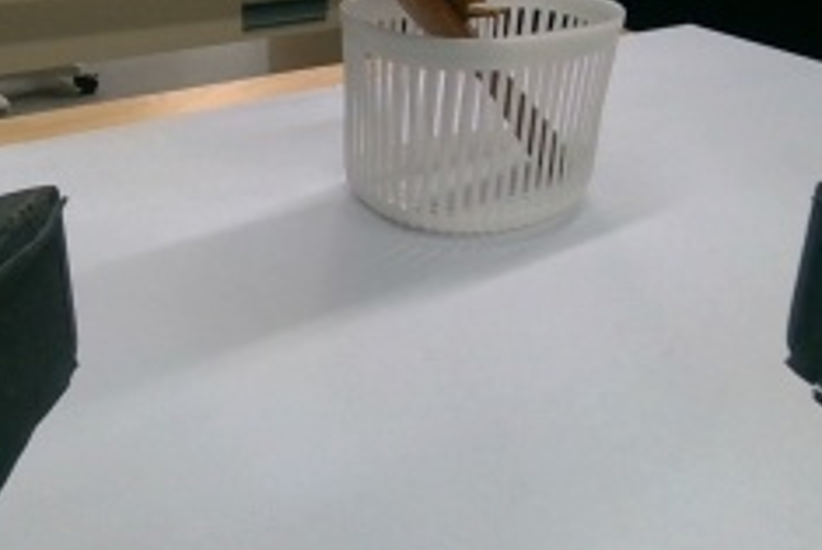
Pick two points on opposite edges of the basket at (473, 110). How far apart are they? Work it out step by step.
Actual span ≈ 12.1 cm
Opposite edges: (344, 40), (604, 94)
Span in the image = √((604 − 344)² + (94 − 40)²) = 266 px
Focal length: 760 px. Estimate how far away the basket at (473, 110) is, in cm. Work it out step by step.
Depth = focal length × actual span ÷ span in the image = 760 × 12.1 ÷ 266 = 34.6 cm
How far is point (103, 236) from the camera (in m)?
0.335
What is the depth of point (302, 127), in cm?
45.8
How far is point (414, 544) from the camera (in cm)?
19.9
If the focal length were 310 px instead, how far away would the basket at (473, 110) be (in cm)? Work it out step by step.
Depth = focal length × actual span ÷ span in the image = 310 × 12.1 ÷ 266 = 14.1 cm
